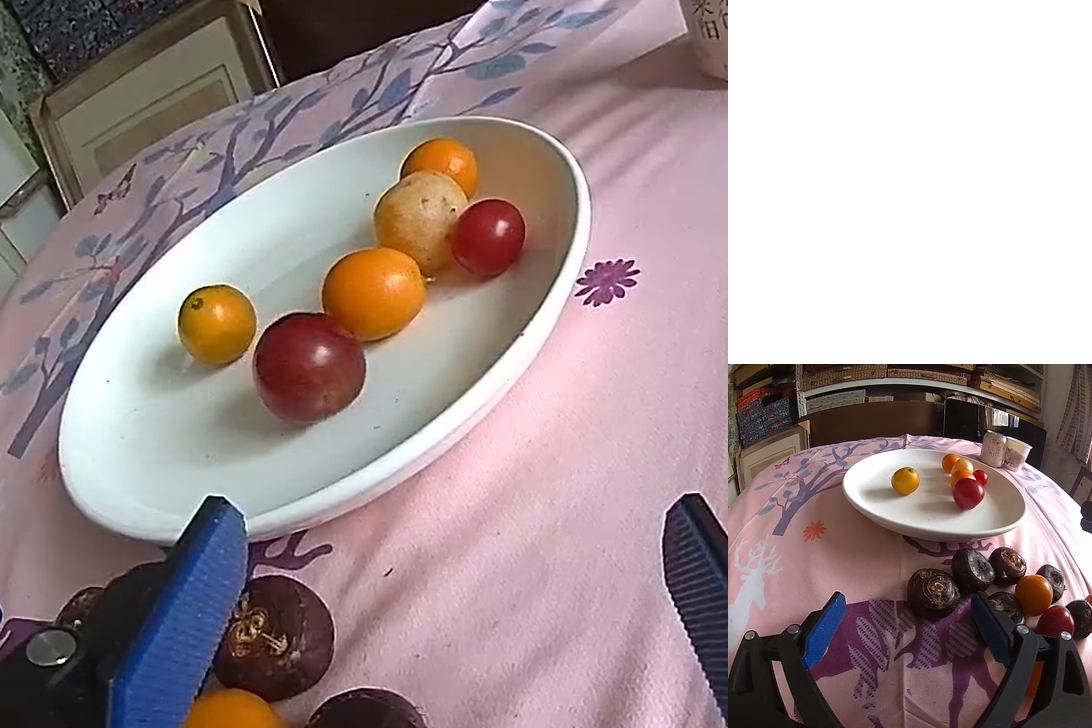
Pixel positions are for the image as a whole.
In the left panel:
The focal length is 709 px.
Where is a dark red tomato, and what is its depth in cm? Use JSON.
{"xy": [308, 367], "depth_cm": 24.5}
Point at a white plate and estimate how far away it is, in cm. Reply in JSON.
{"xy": [338, 495], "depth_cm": 19.3}
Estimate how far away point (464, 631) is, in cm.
18.8
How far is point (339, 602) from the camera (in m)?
0.211
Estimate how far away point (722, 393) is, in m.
0.208
